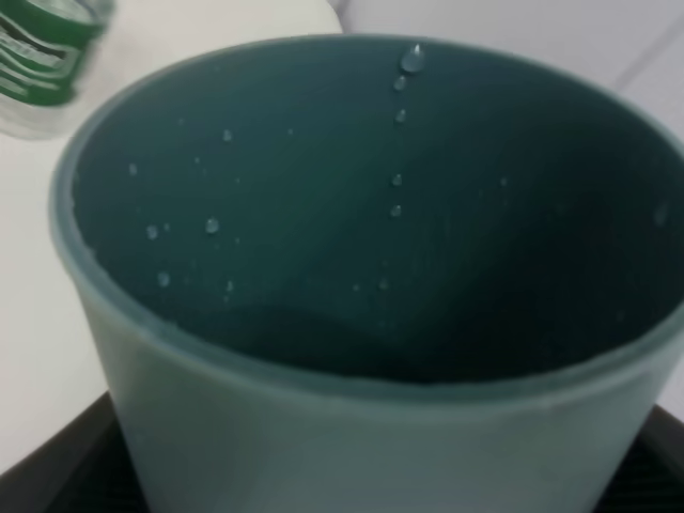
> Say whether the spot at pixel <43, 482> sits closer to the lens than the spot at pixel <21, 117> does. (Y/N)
Y
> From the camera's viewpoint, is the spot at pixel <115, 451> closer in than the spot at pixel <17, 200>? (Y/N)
Y
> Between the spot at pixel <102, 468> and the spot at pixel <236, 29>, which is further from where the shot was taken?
spot at pixel <236, 29>
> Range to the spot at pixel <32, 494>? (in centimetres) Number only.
7.6
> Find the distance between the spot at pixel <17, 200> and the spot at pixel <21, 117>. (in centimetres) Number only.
4.9
